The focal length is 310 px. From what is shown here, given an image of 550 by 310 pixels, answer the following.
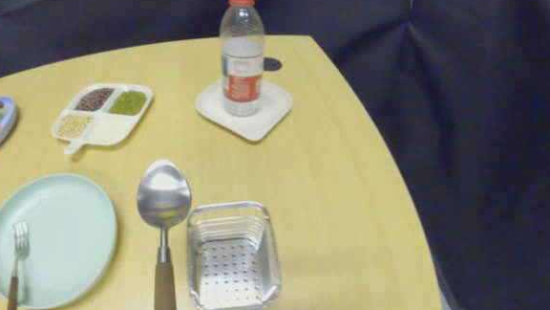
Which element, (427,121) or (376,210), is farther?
(427,121)

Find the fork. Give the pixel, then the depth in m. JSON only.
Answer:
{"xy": [15, 276], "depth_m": 0.241}

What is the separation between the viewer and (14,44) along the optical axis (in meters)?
0.608

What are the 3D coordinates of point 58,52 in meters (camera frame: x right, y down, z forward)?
(-0.588, -0.381, 0.692)

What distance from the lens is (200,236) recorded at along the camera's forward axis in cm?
30.9

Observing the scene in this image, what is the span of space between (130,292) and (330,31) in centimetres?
93.8

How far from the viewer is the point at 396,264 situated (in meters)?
0.350

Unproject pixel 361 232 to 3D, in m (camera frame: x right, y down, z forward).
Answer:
(0.117, 0.106, 0.378)

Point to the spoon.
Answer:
[163, 220]

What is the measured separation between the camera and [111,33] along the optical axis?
0.719 meters

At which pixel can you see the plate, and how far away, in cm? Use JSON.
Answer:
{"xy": [66, 231], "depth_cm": 31.3}

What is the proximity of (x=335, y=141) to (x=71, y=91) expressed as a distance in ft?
1.737

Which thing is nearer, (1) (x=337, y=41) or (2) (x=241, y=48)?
(2) (x=241, y=48)

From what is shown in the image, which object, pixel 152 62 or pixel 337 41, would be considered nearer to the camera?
pixel 152 62

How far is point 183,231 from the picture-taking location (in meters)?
0.344

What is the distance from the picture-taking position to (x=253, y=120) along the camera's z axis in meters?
0.489

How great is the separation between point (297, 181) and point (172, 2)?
0.662 meters

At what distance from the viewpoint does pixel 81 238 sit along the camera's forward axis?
0.310m

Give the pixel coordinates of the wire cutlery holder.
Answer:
[232,259]

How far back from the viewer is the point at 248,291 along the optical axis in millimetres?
297

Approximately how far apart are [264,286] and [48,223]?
29.8 cm
